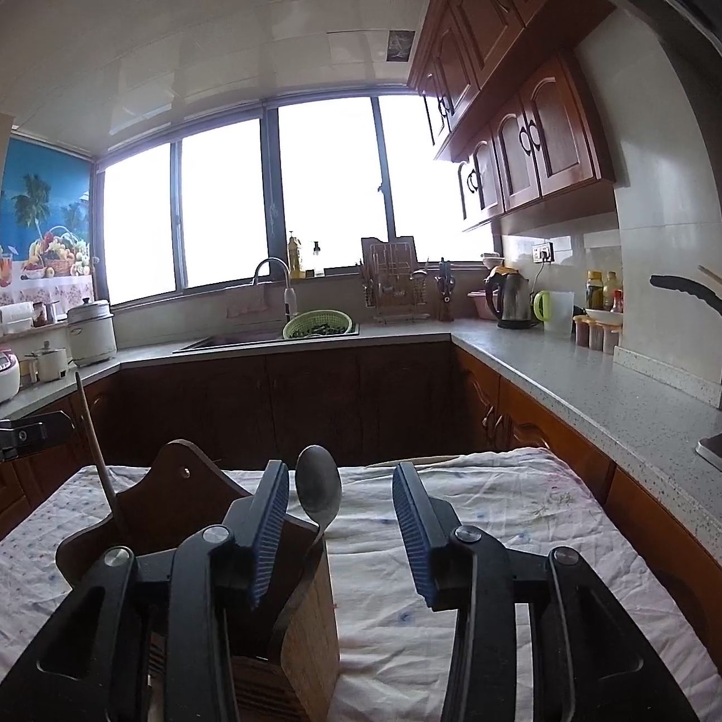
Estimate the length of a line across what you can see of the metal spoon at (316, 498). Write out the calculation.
Physical span ~ 1.9 cm
Edge pixels: (299, 501), (341, 495)
Span in pixels = sqrt((341 - 299)**2 + (501 - 495)**2) = 42 px
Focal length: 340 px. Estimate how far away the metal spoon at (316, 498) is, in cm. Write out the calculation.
Distance = focal length * physical span / span in pixels = 340 * 1.9 / 42 = 15.4 cm
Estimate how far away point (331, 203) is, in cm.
180.9
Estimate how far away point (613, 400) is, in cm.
44.6
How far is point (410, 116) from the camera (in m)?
1.619
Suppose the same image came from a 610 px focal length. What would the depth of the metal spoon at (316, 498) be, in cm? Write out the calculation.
Distance = focal length * physical span / span in pixels = 610 * 1.9 / 42 = 27.6 cm
